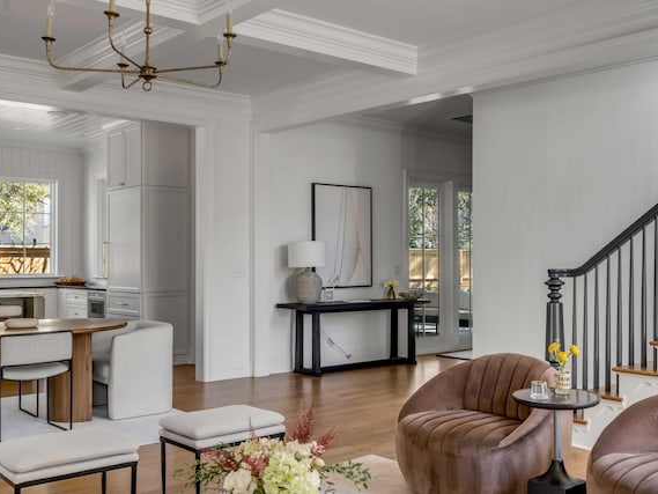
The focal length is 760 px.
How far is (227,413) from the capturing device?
3894mm

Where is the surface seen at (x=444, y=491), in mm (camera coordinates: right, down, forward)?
(573, 1210, 3734)

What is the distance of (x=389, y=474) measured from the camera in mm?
4338

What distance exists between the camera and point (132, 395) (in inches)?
234

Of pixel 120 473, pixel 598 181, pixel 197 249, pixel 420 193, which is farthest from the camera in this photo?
pixel 420 193

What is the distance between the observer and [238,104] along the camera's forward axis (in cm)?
773

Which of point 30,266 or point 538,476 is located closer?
point 538,476

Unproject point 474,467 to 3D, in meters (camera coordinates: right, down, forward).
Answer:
(0.69, 1.05, 3.59)

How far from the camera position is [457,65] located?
563 centimetres

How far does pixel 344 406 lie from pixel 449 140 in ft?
14.9

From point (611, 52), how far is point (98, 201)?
758 centimetres

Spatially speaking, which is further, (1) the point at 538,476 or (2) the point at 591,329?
(2) the point at 591,329

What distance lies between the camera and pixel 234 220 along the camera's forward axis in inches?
305

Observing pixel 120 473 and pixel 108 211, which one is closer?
pixel 120 473

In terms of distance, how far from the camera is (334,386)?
23.8ft

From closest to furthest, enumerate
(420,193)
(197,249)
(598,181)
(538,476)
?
(538,476)
(598,181)
(197,249)
(420,193)

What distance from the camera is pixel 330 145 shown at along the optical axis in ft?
28.1

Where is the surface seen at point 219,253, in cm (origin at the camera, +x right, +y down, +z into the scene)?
(-111, 7, 766)

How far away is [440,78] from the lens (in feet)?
18.9

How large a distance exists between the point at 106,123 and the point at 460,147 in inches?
175

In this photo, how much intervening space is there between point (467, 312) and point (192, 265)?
3617mm

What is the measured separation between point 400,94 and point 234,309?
2.94 metres

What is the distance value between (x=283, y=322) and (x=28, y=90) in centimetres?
345
